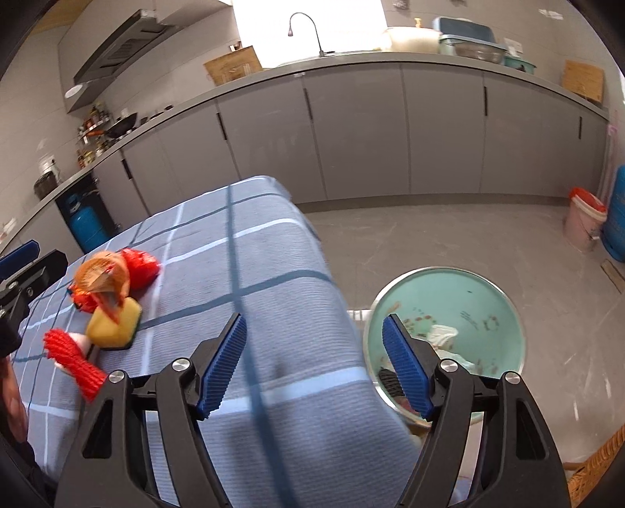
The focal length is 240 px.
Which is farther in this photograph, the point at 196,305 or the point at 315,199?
the point at 315,199

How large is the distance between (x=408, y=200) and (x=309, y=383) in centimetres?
118.2

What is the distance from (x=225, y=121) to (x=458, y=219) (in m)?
1.229

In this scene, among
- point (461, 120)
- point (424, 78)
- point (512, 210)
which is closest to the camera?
point (424, 78)

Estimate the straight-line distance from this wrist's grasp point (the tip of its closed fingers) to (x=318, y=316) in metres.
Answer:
0.049

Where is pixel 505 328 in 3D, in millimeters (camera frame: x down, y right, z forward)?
(99, 266, 245)

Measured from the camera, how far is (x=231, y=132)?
1.012m

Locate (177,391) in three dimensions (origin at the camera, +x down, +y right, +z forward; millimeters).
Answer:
(42, -42, 58)

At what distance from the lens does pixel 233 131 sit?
3.316 ft

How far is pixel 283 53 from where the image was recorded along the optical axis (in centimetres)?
111.7

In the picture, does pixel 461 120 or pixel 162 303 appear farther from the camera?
pixel 461 120

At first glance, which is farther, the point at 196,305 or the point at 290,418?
the point at 196,305

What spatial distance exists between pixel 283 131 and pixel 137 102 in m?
1.612

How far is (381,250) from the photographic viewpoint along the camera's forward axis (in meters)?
0.971

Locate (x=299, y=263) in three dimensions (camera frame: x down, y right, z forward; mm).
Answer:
(6, -13, 231)

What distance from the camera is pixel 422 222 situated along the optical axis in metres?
1.049

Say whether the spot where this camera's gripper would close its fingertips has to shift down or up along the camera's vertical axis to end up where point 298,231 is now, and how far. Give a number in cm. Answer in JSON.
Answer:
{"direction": "up", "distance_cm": 6.6}

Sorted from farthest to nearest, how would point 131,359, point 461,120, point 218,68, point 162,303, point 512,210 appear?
point 218,68, point 512,210, point 461,120, point 162,303, point 131,359

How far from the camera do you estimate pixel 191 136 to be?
40.75 inches

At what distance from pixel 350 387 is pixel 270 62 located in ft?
5.592

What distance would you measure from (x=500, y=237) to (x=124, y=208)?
2363mm

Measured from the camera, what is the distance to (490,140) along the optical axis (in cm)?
82.7

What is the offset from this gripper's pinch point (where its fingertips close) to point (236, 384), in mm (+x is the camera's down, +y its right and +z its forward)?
(50, -53, 13)

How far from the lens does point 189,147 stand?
107.5 cm

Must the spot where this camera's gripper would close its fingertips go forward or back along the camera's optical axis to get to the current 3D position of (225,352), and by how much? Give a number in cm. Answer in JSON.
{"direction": "back", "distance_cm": 4.1}

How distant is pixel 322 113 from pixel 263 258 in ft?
3.024

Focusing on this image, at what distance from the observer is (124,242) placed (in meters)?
0.368
